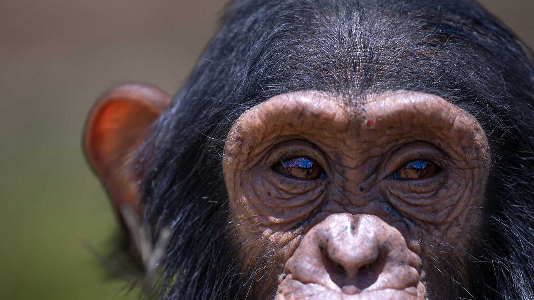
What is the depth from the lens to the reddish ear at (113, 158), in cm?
208.0
